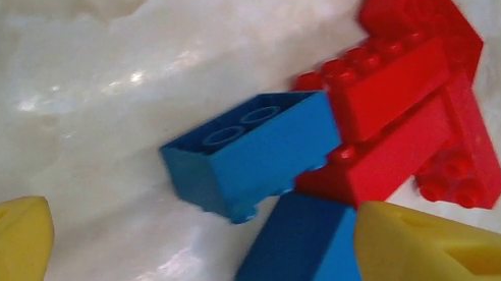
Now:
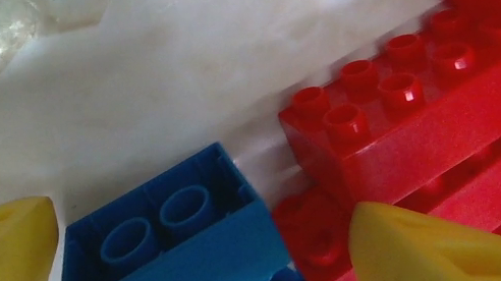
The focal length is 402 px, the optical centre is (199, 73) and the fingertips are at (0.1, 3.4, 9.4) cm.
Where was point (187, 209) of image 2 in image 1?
[262, 115]
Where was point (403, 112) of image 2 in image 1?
[371, 71]
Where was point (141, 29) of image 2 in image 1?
[218, 2]
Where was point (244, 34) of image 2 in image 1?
[275, 20]
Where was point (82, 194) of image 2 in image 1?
[174, 120]
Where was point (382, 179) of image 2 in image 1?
[363, 112]
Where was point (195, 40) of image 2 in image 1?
[248, 17]
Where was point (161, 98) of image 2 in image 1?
[228, 54]
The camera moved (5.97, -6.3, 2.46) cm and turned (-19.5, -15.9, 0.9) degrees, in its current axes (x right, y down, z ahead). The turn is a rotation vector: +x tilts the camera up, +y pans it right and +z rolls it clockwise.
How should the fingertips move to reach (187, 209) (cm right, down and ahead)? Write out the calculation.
Same point in image 1: (262, 115)
Lens distortion: small
Corrected for the turn = (262, 115) rotated by (19.5, 15.9, -0.9) degrees = (389, -29)
Shift in y = -29 - 209 = -238 px
Pixels from centre = -29 - 73 = -102 px
Depth = (focal length * move down - pixels from centre * move ahead) / shift = (402 * (-6.3) - (-102) * 2.46) / (-238) = (-2532.6 - (-250.92)) / (-238) = -2281.68 / (-238) = 9.6 cm
Right of the camera = (x - centre x) * depth / focal length = (187 - 199) * 9.6 / 402 = -0.3 cm
Down from the camera = (y - centre y) * depth / focal length = (209 - 73) * 9.6 / 402 = 3.2 cm
Offset = (right, down, depth) - fingertips = (-0.3, 3.2, 9.6) - (0.1, 3.4, 9.4) = (-0.4, -0.2, 0.2) cm
Between the fingers? yes
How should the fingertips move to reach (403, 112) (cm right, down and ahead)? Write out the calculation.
Same point in image 1: (371, 71)
Lens distortion: small
Corrected for the turn = (371, 71) rotated by (19.5, 15.9, -0.9) degrees = (545, -92)
Shift in y = -92 - 112 = -204 px
Pixels from centre = -92 - 73 = -165 px
Depth = (focal length * move down - pixels from centre * move ahead) / shift = (402 * (-6.3) - (-165) * 2.46) / (-204) = (-2532.6 - (-405.9)) / (-204) = -2126.7 / (-204) = 10.4 cm
Right of the camera = (x - centre x) * depth / focal length = (403 - 199) * 10.4 / 402 = 5.3 cm
Down from the camera = (y - centre y) * depth / focal length = (112 - 73) * 10.4 / 402 = 1.0 cm
Offset = (right, down, depth) - fingertips = (5.3, 1.0, 10.4) - (0.1, 3.4, 9.4) = (5.2, -2.4, 1.0) cm
Between the fingers? no
